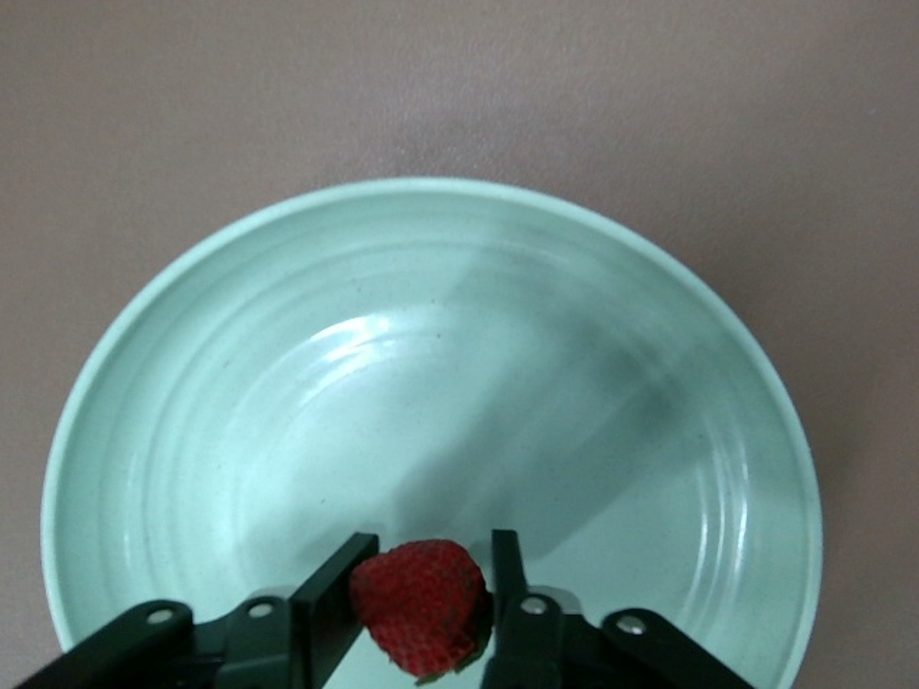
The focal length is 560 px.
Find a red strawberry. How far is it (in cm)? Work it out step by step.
Position in the image: (418, 603)
Endpoints: (369, 631), (484, 587)
Size in the image = √((484 − 369)² + (631 − 587)²) = 123 px
Real size ≈ 2.8 cm
Depth = focal length × real size / size in the image = 560 × 2.8 / 123 = 12.7 cm
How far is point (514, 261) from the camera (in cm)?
14.1
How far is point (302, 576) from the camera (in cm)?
16.2
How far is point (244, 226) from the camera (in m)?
0.13
